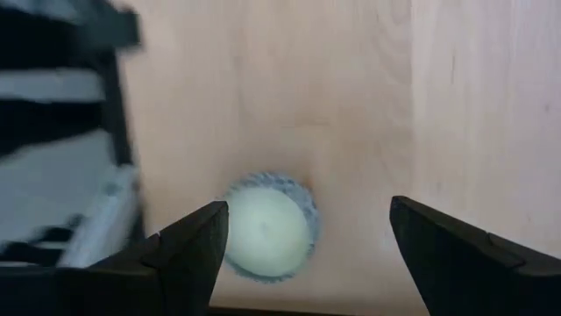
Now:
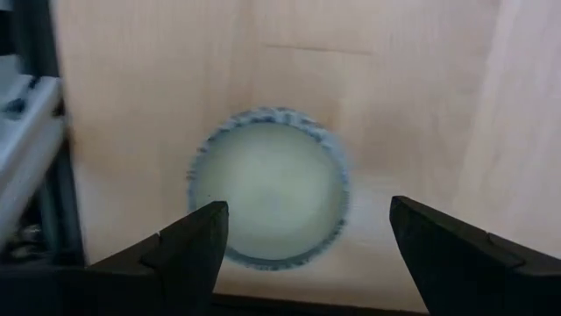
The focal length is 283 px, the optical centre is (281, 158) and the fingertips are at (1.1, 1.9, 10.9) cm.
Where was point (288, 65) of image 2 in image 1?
[272, 140]
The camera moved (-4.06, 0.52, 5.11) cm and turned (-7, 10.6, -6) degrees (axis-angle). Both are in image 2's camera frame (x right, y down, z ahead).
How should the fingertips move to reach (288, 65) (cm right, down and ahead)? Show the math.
Match in image 1: (272, 140)
Lens distortion: small
Without the rotation = (272, 140) rotated by (7, -10.6, 6) degrees = (222, 100)
Parallax in x = 222 - 288 = -66 px
Pixels from centre = 222 - 281 = -59 px
Depth = (focal length · move right - pixels from centre · move ahead) / parallax = (283 · (-4.06) - (-59) · 5.11) / (-66) = (-1148.98 - (-301.49)) / (-66) = -847.49 / (-66) = 12.8 cm
Right of the camera = (x - centre x) · depth / focal length = (288 - 281) · 12.8 / 283 = 0.3 cm
Down from the camera = (y - centre y) · depth / focal length = (65 - 158) · 12.8 / 283 = -4.2 cm
From the fingertips = (right, down, depth) - fingertips = (0.3, -4.2, 12.8) - (1.1, 1.9, 10.9) = (-0.8, -6.1, 1.9) cm
Would the fingertips close on that exact spot? no
